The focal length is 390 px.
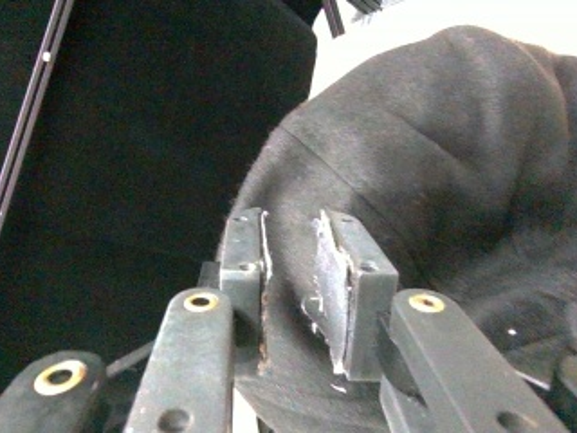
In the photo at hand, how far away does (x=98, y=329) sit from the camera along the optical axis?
47.16 inches

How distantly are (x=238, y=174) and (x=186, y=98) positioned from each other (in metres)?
0.307

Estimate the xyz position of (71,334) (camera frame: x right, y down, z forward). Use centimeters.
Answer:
(-67.6, 36.8, 115.5)

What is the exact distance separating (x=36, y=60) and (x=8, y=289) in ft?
2.080

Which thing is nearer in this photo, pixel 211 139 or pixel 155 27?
pixel 155 27

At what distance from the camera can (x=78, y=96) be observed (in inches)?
41.42

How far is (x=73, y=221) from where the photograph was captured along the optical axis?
3.600 ft

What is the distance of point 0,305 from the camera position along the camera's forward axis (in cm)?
102.6

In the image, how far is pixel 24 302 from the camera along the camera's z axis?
1059 millimetres

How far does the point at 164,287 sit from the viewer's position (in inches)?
50.89

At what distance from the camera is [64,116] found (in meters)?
1.039

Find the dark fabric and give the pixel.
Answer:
(460, 163)

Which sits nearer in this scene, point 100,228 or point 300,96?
point 100,228

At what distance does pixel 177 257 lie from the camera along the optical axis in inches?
51.06

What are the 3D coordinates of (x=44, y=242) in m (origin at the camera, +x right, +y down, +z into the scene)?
(-0.703, 0.075, 1.063)

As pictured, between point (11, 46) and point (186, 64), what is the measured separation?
472mm

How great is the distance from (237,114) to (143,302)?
27.75 inches
